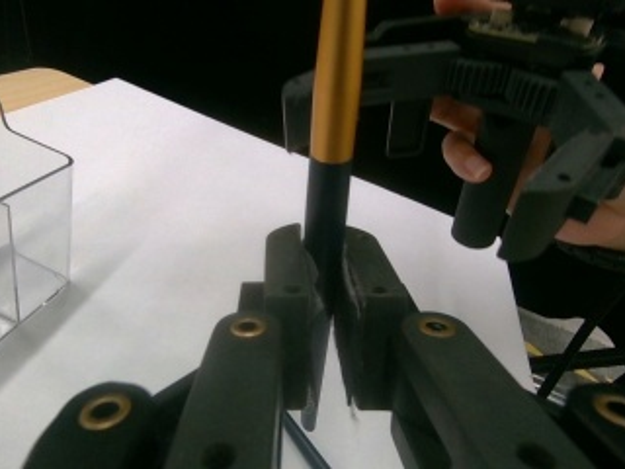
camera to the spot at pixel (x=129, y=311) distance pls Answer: about 9.7 inches
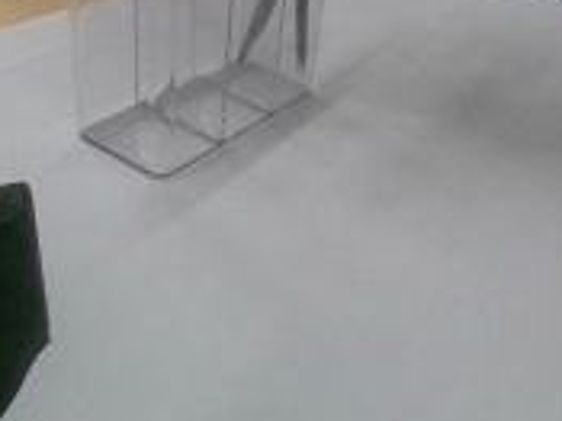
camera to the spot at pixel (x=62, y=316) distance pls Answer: about 10.1 inches
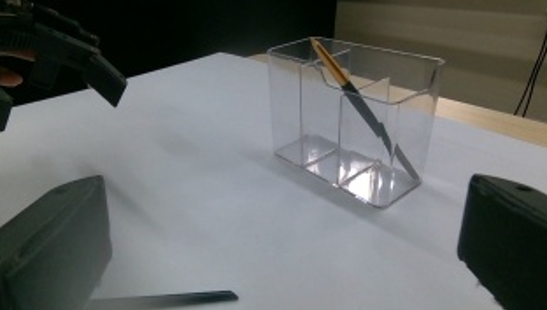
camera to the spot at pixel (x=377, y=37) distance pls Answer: about 65.3 inches
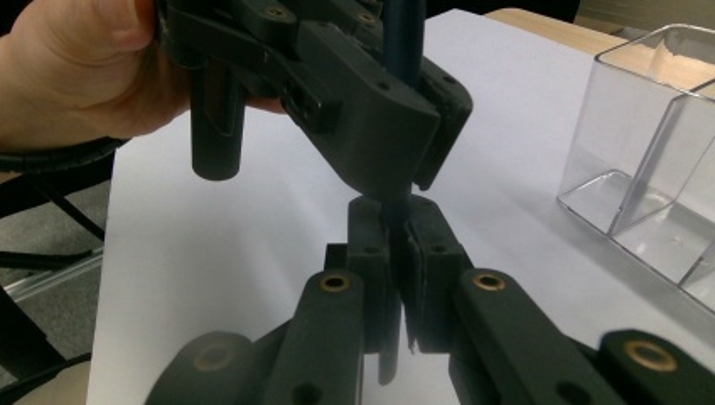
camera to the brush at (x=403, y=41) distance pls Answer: about 3.0 inches
